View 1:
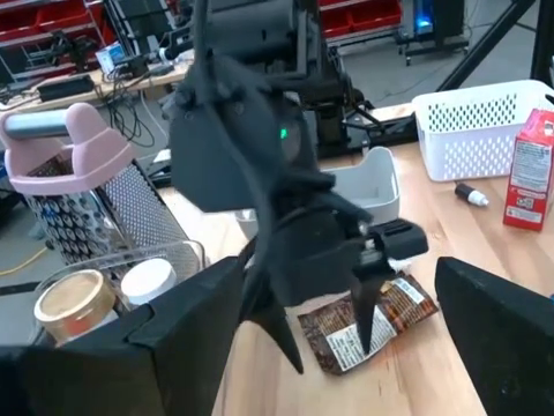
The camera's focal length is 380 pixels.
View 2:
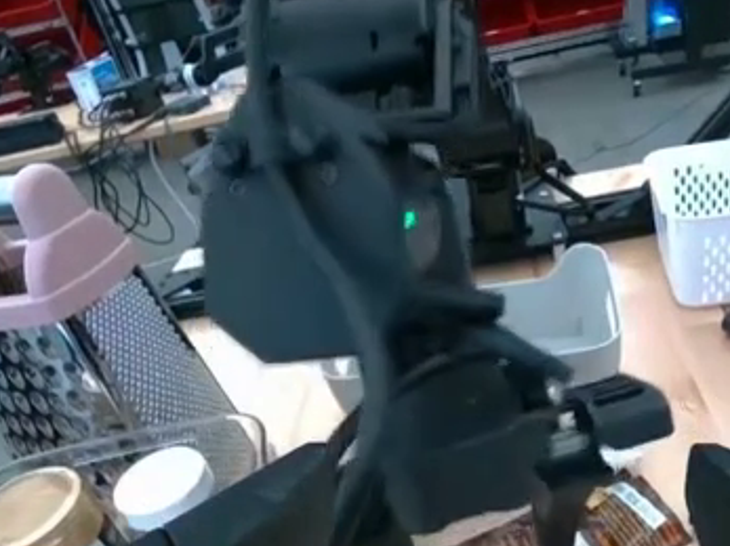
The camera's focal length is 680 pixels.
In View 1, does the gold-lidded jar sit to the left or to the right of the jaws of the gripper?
left

